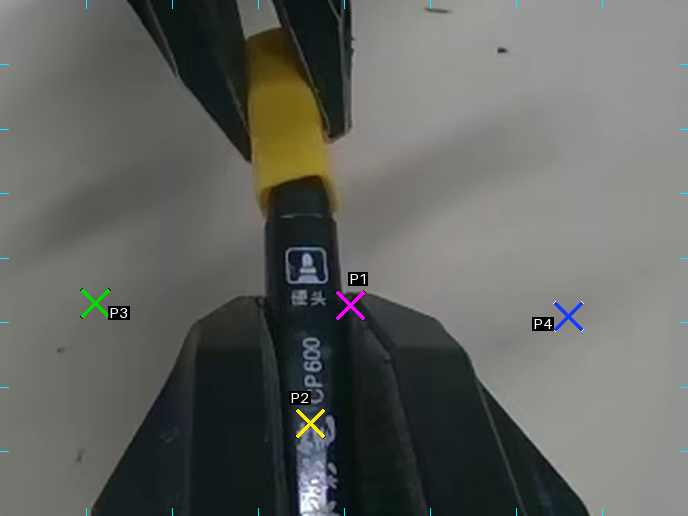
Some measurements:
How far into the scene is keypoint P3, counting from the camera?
19.0 centimeters
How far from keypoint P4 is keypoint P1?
7.1 centimeters
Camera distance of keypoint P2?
8.4 centimeters
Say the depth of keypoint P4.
15.5 centimeters
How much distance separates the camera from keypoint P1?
9.6 centimeters
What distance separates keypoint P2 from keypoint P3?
11.9 centimeters
